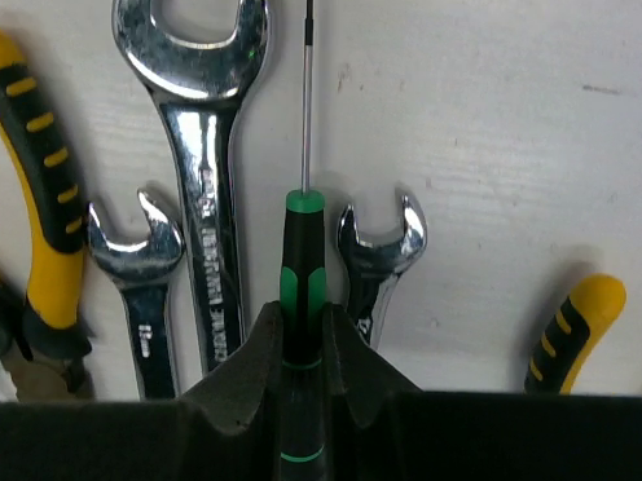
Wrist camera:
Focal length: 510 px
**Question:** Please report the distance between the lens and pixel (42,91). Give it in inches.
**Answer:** 5.1 in

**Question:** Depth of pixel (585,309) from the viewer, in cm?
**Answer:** 13.7 cm

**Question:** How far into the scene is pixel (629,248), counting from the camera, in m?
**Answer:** 0.144 m

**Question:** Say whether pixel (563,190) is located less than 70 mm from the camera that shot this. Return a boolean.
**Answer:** False

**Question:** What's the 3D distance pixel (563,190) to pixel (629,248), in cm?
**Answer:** 2.7 cm

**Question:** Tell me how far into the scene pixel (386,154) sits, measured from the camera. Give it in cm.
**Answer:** 13.4 cm

